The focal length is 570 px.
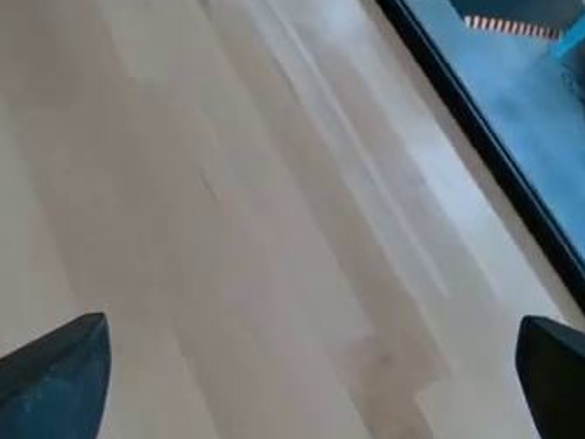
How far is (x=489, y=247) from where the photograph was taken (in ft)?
1.692

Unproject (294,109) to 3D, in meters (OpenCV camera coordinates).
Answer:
(0.001, -0.093, 0.489)

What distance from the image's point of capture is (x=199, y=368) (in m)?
0.325

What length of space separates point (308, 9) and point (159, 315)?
0.380 metres

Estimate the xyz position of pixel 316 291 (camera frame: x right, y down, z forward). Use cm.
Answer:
(1.7, 5.0, 39.6)

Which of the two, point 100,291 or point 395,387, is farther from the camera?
point 395,387

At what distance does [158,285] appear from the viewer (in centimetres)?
34.1

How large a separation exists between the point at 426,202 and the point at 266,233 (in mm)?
175

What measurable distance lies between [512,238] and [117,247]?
0.370 meters

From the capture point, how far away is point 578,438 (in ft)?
0.312

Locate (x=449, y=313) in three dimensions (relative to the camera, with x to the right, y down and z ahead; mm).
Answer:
(123, 75, 446)

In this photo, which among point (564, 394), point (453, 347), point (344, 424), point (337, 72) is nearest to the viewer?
point (564, 394)

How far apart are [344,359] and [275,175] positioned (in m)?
0.148

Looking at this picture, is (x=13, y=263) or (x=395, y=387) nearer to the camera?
(x=13, y=263)

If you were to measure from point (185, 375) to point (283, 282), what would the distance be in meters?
0.098

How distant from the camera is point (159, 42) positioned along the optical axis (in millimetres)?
458

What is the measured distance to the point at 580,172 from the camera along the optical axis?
2579mm

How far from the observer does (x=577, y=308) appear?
52.8cm

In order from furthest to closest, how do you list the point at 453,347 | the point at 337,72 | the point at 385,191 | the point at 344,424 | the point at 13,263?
the point at 337,72
the point at 385,191
the point at 453,347
the point at 344,424
the point at 13,263

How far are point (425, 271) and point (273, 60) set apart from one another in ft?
0.749

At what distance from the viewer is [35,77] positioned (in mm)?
382

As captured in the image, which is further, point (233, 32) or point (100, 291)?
point (233, 32)

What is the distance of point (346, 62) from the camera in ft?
1.856
